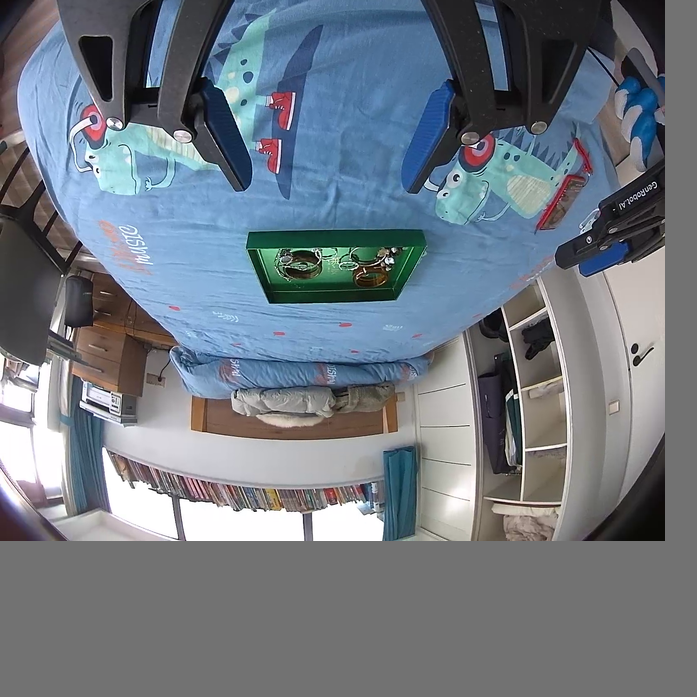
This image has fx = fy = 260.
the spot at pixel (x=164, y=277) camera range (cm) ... 54.5
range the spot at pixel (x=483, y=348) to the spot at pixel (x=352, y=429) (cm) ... 111.7
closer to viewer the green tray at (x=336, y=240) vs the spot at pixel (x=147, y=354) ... green tray at (x=336, y=240)
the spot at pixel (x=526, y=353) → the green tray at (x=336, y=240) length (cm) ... 146.3
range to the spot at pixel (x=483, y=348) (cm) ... 144.1
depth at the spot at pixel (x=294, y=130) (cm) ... 27.0
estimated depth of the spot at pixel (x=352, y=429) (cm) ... 160.8
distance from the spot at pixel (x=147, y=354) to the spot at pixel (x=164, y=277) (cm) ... 164.1
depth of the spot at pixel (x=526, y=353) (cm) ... 107.9
